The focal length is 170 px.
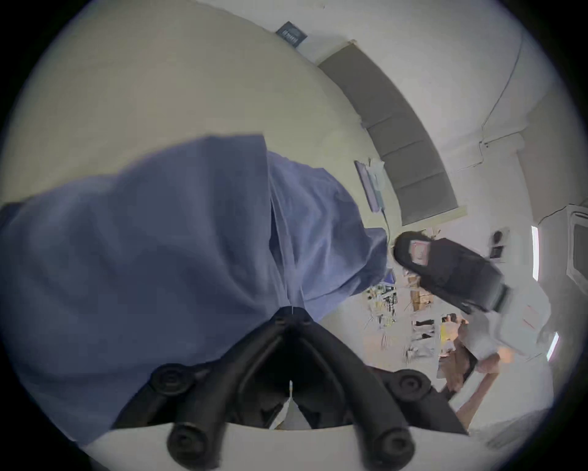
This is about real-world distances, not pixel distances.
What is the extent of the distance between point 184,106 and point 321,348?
217mm

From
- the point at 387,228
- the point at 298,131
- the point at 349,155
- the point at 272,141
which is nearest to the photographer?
the point at 272,141

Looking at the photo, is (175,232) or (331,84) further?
(331,84)

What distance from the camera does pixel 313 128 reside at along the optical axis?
1.010 ft

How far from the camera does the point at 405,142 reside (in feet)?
1.96

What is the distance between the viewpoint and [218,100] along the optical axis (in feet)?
0.48

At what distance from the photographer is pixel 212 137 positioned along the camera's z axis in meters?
0.14

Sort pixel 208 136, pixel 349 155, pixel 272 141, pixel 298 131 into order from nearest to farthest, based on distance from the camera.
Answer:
pixel 208 136 → pixel 272 141 → pixel 298 131 → pixel 349 155

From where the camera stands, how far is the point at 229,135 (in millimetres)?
153

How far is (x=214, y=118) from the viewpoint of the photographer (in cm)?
14.0

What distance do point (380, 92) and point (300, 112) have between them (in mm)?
700

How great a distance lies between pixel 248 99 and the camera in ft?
0.61

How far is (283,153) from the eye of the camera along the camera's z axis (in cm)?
21.4

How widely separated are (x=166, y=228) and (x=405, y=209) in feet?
2.66

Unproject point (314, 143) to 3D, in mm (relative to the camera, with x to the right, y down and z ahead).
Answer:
(37, -171, 291)

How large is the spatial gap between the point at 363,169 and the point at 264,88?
0.40 metres

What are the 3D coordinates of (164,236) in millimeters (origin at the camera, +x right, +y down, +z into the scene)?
(-102, 0, 113)

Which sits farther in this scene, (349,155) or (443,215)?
(443,215)

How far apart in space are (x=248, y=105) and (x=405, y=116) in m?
0.78

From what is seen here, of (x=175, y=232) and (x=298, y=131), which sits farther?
(x=298, y=131)

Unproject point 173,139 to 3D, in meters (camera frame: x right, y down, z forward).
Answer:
(-0.102, -0.082, 0.109)

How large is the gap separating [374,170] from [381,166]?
0.06 m

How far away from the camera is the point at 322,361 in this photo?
0.194ft
